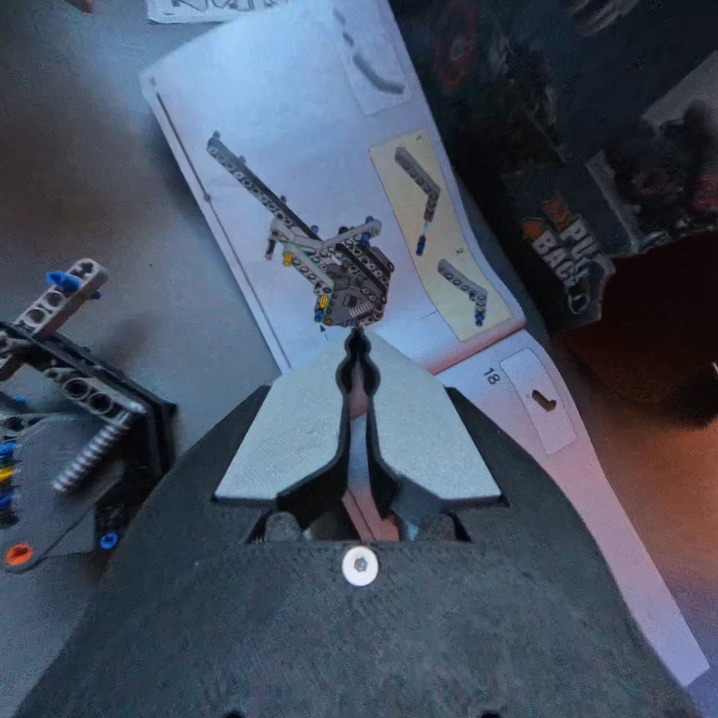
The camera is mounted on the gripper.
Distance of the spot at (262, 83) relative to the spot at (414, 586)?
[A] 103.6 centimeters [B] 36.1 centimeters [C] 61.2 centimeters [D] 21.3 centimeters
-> [D]
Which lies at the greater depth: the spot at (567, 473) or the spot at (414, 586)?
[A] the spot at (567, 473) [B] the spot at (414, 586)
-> [A]
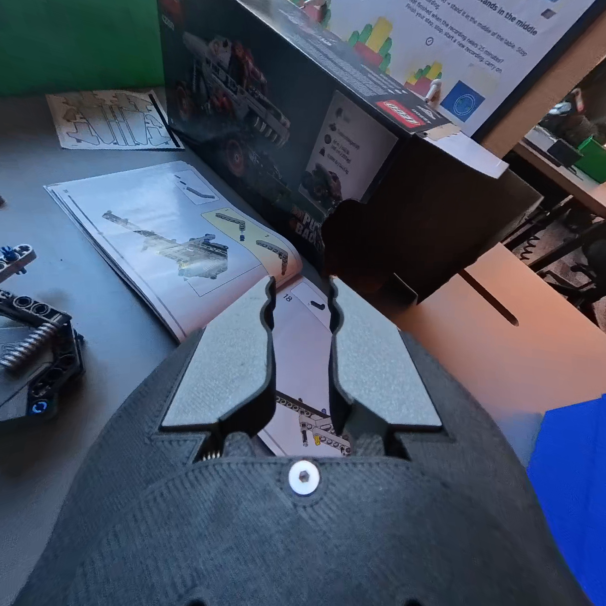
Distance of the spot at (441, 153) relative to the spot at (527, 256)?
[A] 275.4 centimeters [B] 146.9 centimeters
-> [A]
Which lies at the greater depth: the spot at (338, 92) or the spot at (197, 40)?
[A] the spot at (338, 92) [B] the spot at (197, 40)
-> [B]
